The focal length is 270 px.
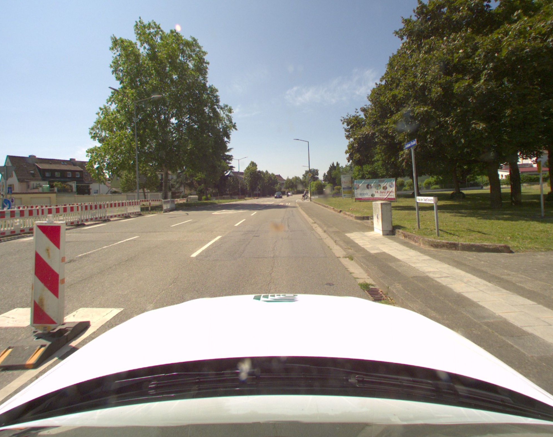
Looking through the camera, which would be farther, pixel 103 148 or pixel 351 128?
pixel 103 148

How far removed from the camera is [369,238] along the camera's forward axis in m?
7.99

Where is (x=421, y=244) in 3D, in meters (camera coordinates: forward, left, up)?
(6.72, -3.48, -0.59)

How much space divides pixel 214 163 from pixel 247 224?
23.8m

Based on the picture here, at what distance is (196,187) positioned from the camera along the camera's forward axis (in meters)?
78.8

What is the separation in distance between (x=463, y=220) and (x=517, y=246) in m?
3.29

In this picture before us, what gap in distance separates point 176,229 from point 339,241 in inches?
278

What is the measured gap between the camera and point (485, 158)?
42.8ft

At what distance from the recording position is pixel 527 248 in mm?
5645

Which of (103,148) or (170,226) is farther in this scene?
(103,148)

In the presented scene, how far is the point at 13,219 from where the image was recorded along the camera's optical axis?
1004 cm

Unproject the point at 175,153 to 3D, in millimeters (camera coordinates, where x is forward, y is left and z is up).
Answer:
(33612, 12922, 8173)

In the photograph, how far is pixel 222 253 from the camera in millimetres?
6964

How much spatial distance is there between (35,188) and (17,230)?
195 feet

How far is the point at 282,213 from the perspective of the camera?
20054 millimetres

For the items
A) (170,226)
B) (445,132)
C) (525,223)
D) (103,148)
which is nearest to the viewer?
(525,223)

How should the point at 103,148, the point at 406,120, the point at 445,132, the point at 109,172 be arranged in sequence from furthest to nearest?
the point at 109,172
the point at 103,148
the point at 406,120
the point at 445,132

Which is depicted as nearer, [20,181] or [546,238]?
[546,238]

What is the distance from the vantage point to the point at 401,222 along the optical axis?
913cm

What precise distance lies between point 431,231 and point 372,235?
5.15ft

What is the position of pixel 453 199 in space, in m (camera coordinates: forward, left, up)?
(22.03, -14.18, 1.59)

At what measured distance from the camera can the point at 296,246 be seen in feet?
25.2

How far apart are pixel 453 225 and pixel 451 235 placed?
1.59 metres
